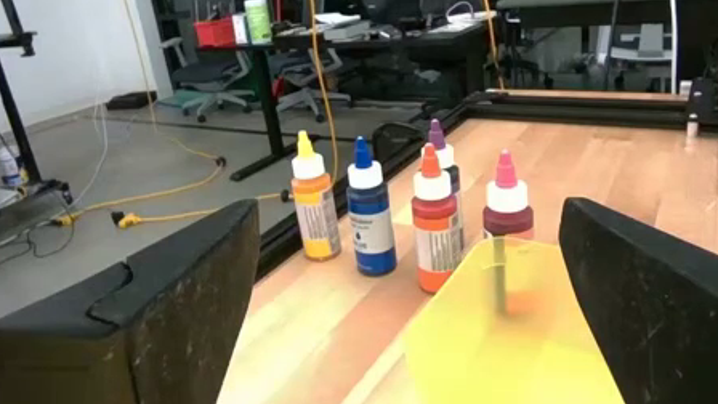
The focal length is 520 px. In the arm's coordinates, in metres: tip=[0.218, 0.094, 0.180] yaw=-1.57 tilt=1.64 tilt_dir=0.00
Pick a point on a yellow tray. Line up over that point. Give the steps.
Yellow tray: at (504, 358)
Going straight down, the gripper lands: below the picture
Offset right in the picture ≈ 0.061 m
Offset up in the picture ≈ 0.192 m
Picture right, in the arm's axes = (cos(yaw), sin(yaw)) = (cos(-1.57), sin(-1.57)) = (0.001, -1.000)
Picture up, in the arm's axes = (-sin(yaw), cos(yaw)) = (1.000, 0.001)
Move = offset right * picture right + offset up * picture up = 0.061 * (0.001, -1.000) + 0.192 * (1.000, 0.001) = (0.192, -0.061) m
Goal = tip + move = (0.218, 0.094) + (0.192, -0.061) = (0.410, 0.033) m
Distance to move = sqrt(0.192^2 + (-0.061)^2) = 0.201 m
Lined up before the move (within 0.02 m)? 0.201 >= 0.02, so no
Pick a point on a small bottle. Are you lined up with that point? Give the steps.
Small bottle: at (369, 191)
Going straight down, the gripper lands: below the picture
Offset right in the picture ≈ -0.022 m
Offset up in the picture ≈ 0.306 m
Picture right, in the arm's axes = (cos(yaw), sin(yaw)) = (cos(-1.57), sin(-1.57)) = (0.001, -1.000)
Picture up, in the arm's axes = (-sin(yaw), cos(yaw)) = (1.000, 0.001)
Move = offset right * picture right + offset up * picture up = -0.022 * (0.001, -1.000) + 0.306 * (1.000, 0.001) = (0.306, 0.022) m
Goal = tip + move = (0.218, 0.094) + (0.306, 0.022) = (0.524, 0.116) m
Distance to move = sqrt(0.306^2 + 0.022^2) = 0.307 m
Lined up (within 0.02 m)? 0.307 >= 0.02, so no
